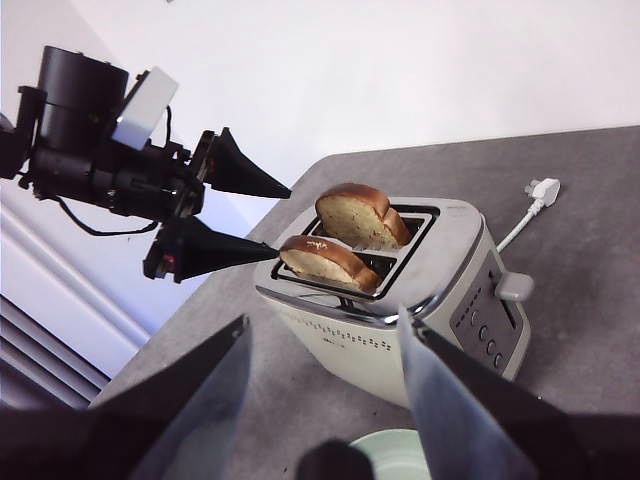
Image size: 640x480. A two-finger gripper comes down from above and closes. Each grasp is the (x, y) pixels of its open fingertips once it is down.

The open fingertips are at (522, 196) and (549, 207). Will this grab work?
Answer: Yes

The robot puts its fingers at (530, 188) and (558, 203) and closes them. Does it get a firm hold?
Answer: Yes

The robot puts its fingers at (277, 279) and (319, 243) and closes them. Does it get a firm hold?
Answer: Yes

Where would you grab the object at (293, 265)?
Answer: [[303, 289], [335, 240]]

